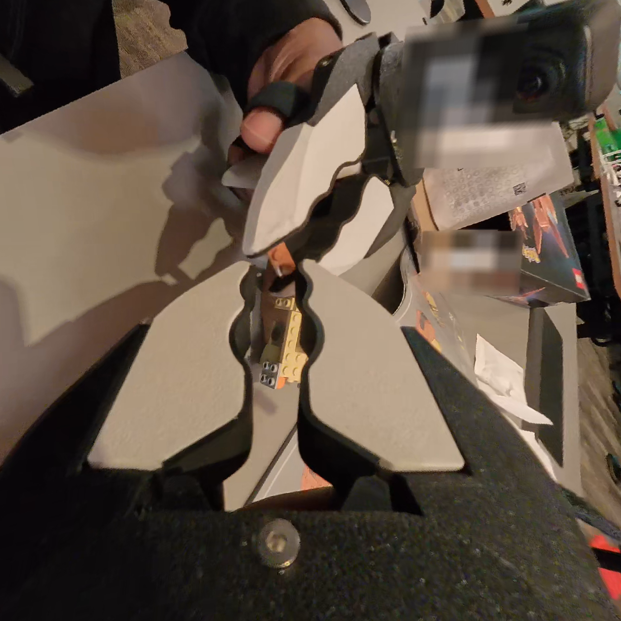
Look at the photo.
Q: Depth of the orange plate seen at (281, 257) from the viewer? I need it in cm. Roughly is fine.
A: 14 centimeters
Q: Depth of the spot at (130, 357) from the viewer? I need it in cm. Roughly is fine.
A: 8 centimeters
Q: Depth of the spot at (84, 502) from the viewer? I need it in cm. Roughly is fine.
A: 6 centimeters
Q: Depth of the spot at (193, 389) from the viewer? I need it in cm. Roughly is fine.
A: 8 centimeters
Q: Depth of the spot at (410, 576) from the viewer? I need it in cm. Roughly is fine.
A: 5 centimeters
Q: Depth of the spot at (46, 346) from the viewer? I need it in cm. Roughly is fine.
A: 17 centimeters
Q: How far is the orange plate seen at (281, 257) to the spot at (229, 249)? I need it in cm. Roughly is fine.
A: 12 centimeters
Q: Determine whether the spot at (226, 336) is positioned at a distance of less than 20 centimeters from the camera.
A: Yes
